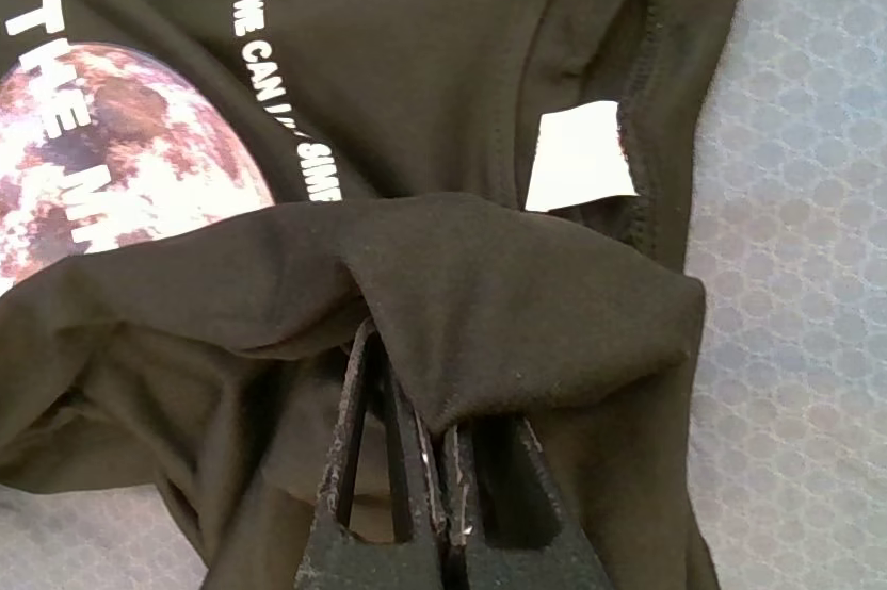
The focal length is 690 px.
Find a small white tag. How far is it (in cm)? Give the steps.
Position in the image: (582, 175)
Edge pixels: (563, 111), (581, 203)
Size in pixels = sqrt((581 - 563)^2 + (203 - 111)^2) = 94 px
Actual size ≈ 2.4 cm
Depth = focal length * actual size / size in pixels = 690 * 2.4 / 94 = 17.6 cm
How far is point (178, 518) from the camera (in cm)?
20.3
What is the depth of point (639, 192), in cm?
16.7
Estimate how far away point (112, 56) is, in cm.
21.1
